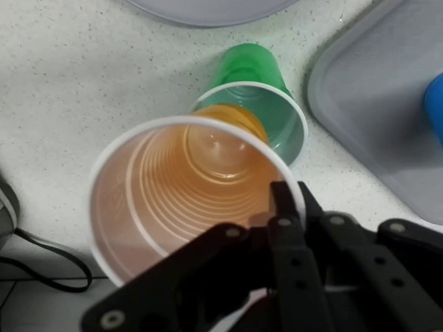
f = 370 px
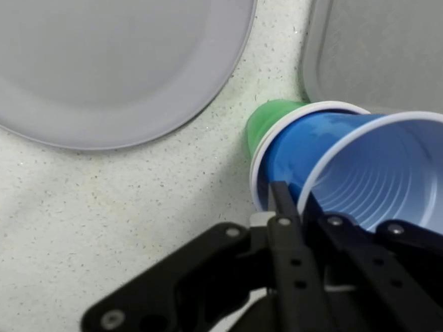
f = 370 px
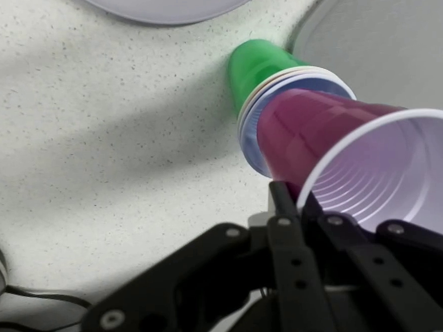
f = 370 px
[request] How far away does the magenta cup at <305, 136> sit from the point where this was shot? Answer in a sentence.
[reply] That's 162 millimeters.
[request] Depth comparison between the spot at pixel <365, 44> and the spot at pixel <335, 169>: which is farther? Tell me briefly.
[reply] The spot at pixel <365, 44>, I'd say.
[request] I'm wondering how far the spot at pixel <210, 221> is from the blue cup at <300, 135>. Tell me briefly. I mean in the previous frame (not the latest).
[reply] ~214 millimeters
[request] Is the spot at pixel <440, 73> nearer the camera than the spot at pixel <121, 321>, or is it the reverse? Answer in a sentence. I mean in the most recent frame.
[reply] It looks like the spot at pixel <121, 321> is nearer.
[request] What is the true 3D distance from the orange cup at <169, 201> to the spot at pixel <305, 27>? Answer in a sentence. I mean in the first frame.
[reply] They're about 224 millimeters apart.
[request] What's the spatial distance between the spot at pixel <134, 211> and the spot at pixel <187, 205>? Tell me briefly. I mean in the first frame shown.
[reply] Roughly 41 millimeters in a straight line.
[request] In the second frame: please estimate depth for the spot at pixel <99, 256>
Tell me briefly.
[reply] 371 millimeters from the camera.
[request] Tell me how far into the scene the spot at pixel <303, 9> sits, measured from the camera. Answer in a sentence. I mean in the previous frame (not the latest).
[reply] The depth is 313 millimeters.
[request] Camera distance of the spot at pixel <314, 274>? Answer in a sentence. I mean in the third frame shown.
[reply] The depth is 93 millimeters.
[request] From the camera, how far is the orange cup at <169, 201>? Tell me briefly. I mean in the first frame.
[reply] Looks like 206 millimeters.
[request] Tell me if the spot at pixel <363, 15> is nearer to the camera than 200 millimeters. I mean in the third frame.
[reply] nope
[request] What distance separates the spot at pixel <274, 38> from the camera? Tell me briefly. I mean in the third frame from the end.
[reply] Depth: 348 millimeters.
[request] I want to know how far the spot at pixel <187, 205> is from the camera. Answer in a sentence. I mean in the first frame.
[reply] The camera is 215 millimeters from the spot at pixel <187, 205>.
